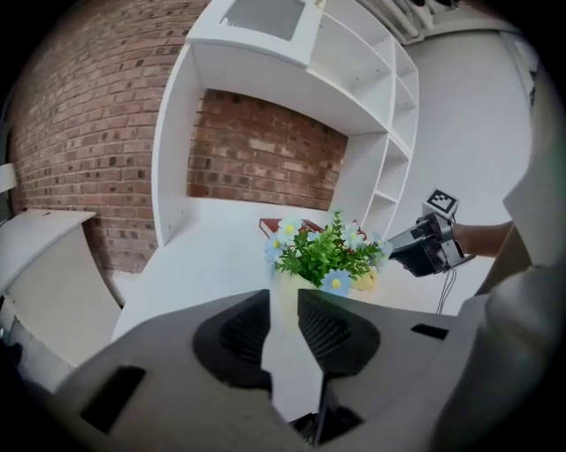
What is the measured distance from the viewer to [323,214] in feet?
2.388

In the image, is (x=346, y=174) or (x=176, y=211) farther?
(x=346, y=174)

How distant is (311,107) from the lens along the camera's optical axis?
409mm

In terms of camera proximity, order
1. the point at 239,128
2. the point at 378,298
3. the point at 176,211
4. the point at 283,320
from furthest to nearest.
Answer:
the point at 239,128, the point at 176,211, the point at 378,298, the point at 283,320

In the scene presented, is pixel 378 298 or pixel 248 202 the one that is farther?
pixel 248 202

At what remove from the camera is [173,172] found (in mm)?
305

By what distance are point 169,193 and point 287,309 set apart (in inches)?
15.98

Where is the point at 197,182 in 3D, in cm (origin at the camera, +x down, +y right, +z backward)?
(-18.6, -37.2, -50.9)

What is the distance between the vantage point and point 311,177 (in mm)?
697

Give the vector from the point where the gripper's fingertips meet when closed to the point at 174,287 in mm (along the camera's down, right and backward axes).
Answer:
(63, -210, -85)

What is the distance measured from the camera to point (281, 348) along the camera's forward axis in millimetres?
152

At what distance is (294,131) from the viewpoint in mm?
564

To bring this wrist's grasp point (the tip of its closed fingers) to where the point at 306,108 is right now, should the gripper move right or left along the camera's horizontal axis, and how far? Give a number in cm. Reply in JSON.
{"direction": "right", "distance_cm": 8.4}

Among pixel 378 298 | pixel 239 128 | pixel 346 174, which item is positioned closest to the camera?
pixel 378 298

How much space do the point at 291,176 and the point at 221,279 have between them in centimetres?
56.8

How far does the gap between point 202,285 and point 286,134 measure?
660 millimetres

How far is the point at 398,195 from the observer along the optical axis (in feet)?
1.913

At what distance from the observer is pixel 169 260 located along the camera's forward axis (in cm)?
24.7

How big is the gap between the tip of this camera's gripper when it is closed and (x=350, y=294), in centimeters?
25.5

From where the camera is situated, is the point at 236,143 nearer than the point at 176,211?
No

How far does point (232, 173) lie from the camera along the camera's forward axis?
55.0 cm

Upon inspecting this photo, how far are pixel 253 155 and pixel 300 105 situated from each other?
0.942 feet

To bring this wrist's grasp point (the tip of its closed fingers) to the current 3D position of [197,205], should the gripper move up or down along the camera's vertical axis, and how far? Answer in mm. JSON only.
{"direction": "up", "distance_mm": 132}

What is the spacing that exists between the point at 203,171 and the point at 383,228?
0.965 m

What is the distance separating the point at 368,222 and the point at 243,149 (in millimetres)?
808

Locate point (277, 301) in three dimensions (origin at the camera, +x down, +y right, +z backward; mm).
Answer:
(145, -11, -232)

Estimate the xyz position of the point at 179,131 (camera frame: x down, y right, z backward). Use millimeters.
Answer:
(-268, -293, -276)
